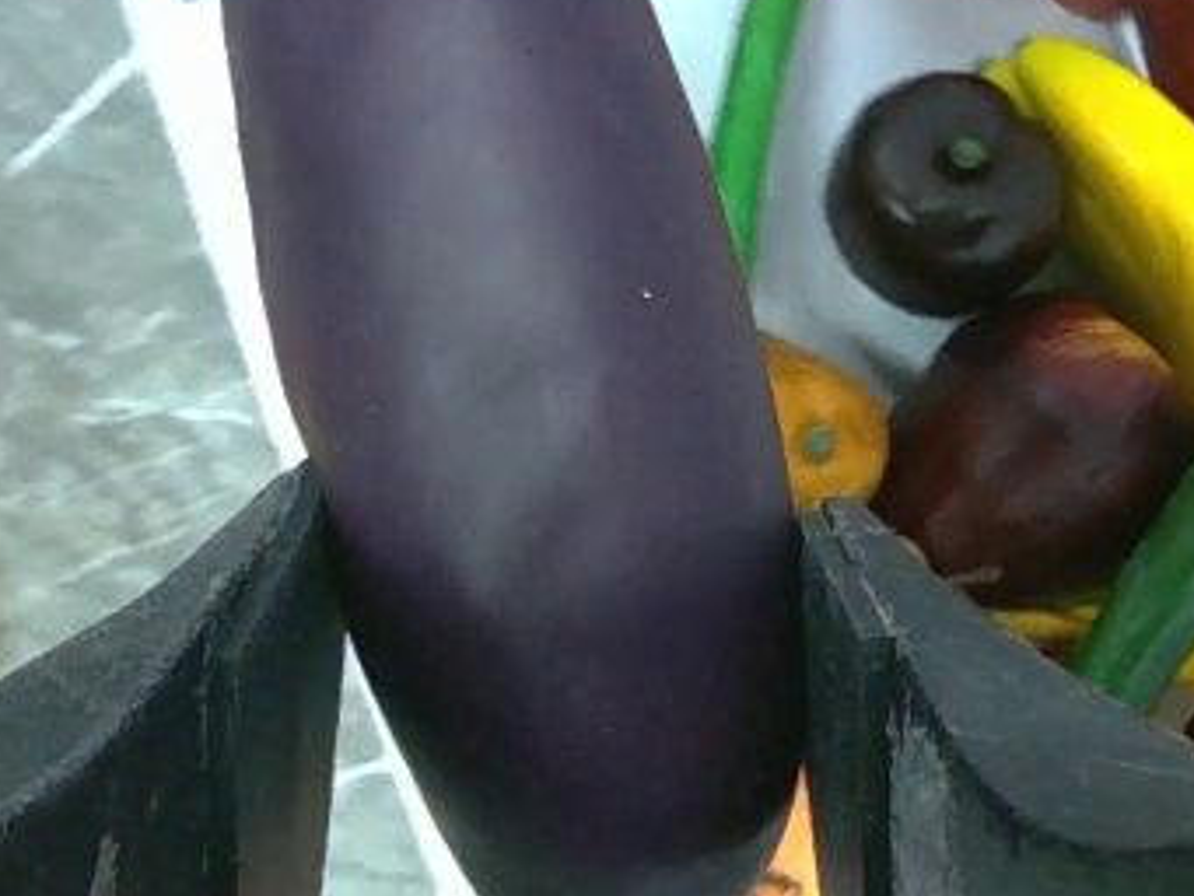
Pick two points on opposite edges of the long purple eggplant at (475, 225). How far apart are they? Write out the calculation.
True size: about 4.0 cm
Endpoints: (264, 282), (704, 164)
Size in the image = sqrt((704 - 264)^2 + (282 - 164)^2) = 456 px
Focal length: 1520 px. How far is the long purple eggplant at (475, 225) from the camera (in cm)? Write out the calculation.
Depth = focal length * true size / size in the image = 1520 * 4.0 / 456 = 13.3 cm
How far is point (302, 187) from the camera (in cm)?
13.3
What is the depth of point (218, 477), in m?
0.394
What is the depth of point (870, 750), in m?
0.110
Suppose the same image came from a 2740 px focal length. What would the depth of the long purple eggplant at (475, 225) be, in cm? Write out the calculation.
Depth = focal length * true size / size in the image = 2740 * 4.0 / 456 = 24.0 cm
